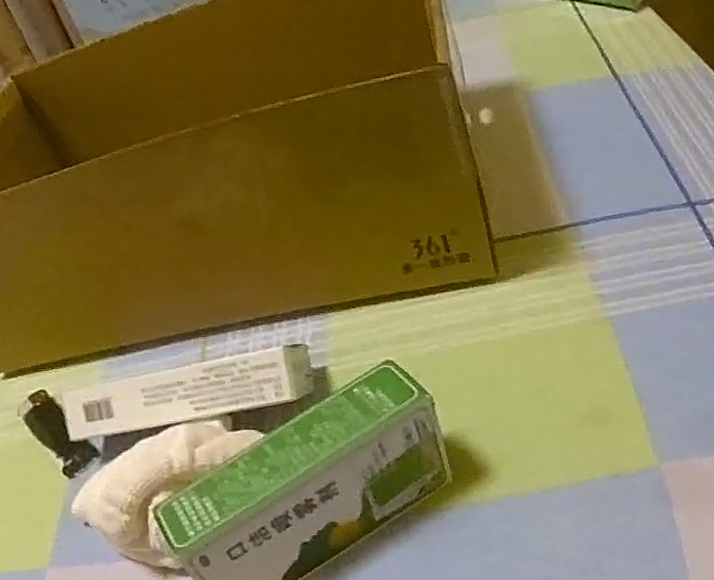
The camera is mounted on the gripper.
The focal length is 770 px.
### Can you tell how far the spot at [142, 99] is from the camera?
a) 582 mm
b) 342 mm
a

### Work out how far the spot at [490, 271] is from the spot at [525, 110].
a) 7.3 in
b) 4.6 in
a

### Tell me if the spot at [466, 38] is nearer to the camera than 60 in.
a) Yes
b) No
a

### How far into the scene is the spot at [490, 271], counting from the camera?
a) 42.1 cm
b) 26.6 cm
a

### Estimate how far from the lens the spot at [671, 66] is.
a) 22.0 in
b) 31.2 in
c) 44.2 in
a

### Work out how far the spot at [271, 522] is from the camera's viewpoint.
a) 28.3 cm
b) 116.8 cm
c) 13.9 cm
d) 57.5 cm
a

